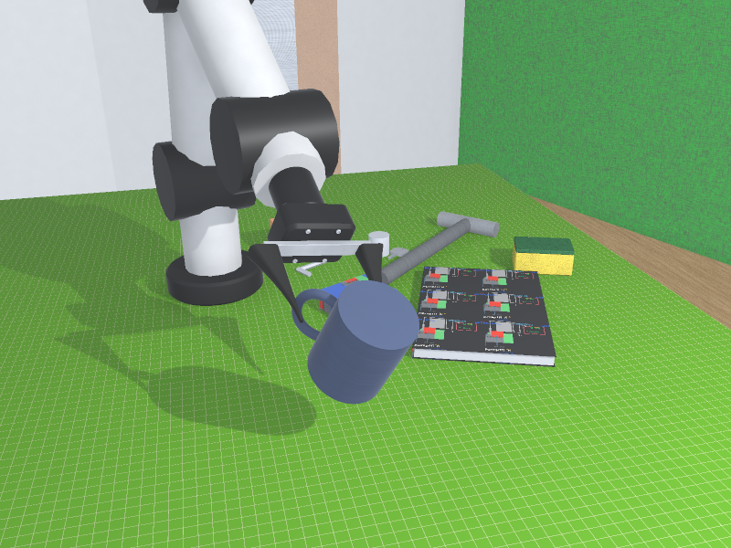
Depth estimate for the mug at (358, 339), please. Give it in m.
=> Around 0.593 m.
If you measured from the camera, would the hammer at (439, 242) or the book at (483, 317) be closer?
=> The book is closer.
What distance is the sponge at (543, 255) from the camera at? Give it in m.
=> Roughly 1.063 m from the viewpoint.
Estimate depth: point (107, 428). Give it in m.
=> 0.731 m, roughly.
Tell me the distance from the camera to point (443, 279). Give it in m.
=> Approximately 1.027 m.
